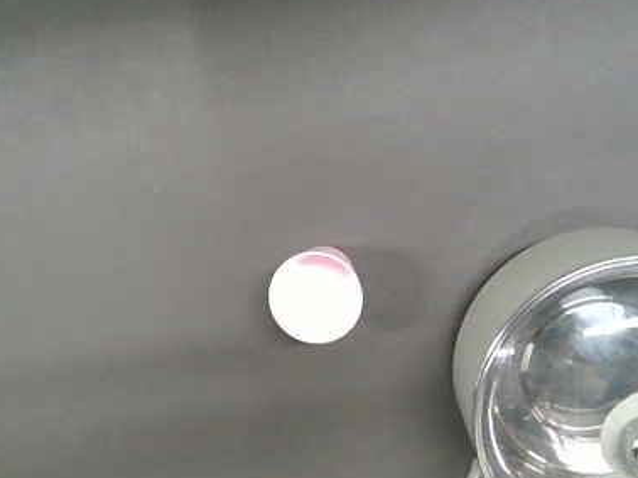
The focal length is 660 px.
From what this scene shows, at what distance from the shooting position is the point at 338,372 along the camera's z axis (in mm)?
627

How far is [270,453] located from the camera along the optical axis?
646 mm

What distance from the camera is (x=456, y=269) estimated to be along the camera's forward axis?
0.601 meters

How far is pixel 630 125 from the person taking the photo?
0.568m

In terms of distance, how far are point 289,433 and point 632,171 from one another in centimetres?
40.0

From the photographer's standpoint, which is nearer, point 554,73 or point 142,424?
point 554,73

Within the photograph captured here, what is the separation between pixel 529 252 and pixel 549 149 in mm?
96

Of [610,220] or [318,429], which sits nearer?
[610,220]

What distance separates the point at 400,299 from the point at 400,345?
0.147ft

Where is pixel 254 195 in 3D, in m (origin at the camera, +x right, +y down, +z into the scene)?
(-0.060, -0.039, 0.607)

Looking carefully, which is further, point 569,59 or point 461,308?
point 461,308

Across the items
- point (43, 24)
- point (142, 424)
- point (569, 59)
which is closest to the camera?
point (569, 59)

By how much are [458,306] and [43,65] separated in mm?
439

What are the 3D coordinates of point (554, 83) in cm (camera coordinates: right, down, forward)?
(20.1, -13.1, 56.9)

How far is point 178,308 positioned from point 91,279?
0.291ft

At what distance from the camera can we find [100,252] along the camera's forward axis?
63.0 centimetres

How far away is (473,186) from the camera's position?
1.930ft

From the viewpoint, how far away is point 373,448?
0.635m

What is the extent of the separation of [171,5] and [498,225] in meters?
0.347

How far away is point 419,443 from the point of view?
2.068ft

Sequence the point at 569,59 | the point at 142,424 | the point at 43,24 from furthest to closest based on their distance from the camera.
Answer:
1. the point at 142,424
2. the point at 43,24
3. the point at 569,59

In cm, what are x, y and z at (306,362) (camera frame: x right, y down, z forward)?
(-1.2, 12.0, 62.8)

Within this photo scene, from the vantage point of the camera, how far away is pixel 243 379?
2.088 ft
